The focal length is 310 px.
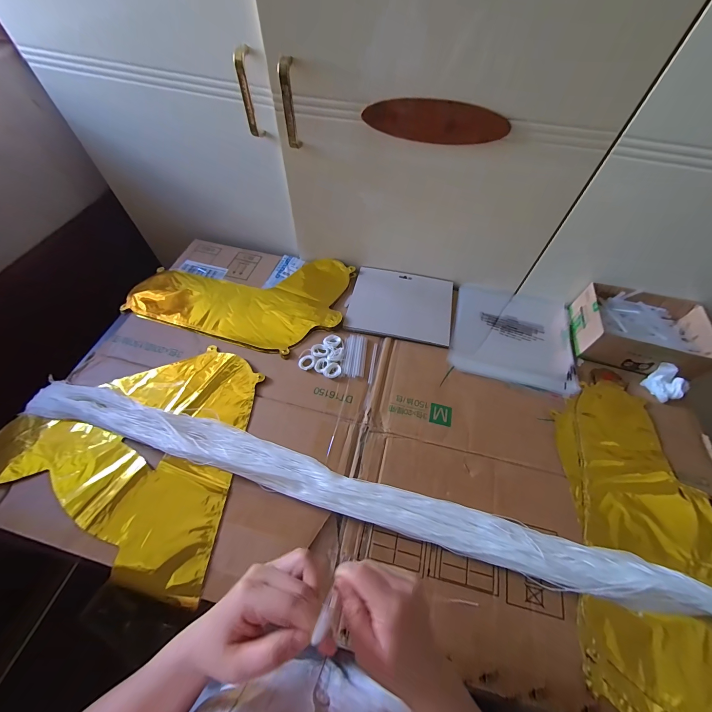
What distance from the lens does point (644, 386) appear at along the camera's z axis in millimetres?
523

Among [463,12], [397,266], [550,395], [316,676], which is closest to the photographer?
[316,676]

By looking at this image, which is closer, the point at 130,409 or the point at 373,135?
the point at 130,409

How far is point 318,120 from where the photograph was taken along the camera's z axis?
48.8 centimetres

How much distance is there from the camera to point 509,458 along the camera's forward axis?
0.45 metres

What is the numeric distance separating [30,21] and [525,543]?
118.7 cm

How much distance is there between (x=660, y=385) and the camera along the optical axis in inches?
20.07

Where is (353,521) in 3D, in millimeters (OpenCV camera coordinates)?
(-3, 217, 404)

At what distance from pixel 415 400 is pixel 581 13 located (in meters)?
0.98

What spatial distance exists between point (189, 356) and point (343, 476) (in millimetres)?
332

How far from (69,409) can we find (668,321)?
1003 millimetres

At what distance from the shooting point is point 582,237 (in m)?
0.57

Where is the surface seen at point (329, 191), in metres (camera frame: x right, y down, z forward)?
(-0.050, -0.316, 0.591)

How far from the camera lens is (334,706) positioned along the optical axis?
30.3cm

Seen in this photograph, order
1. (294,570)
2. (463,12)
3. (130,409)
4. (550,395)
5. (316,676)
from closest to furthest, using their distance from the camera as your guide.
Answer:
(294,570)
(316,676)
(130,409)
(550,395)
(463,12)

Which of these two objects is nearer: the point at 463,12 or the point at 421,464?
the point at 421,464

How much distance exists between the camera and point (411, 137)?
0.44 metres

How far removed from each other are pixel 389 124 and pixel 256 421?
47.1 cm

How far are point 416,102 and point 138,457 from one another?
0.61 metres

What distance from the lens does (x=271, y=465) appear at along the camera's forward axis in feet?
1.38

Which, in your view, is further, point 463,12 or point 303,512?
point 463,12

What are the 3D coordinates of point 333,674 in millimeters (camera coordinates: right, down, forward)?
(-25, 362, 349)

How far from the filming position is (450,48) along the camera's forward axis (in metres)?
0.85
